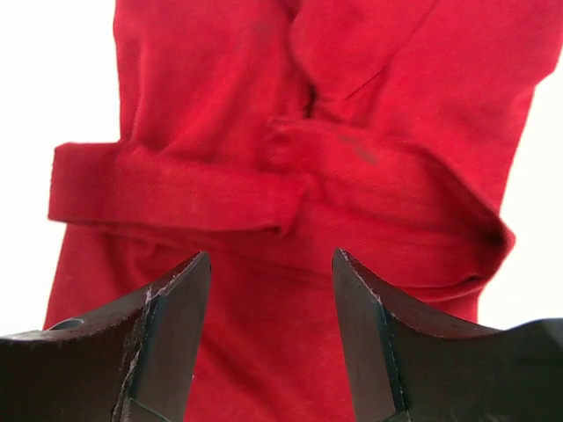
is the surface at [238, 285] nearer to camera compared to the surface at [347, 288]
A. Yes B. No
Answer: B
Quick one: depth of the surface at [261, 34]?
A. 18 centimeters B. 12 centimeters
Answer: A
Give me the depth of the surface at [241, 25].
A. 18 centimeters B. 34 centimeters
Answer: A
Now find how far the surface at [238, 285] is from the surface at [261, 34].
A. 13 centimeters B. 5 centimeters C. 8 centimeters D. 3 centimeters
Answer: A
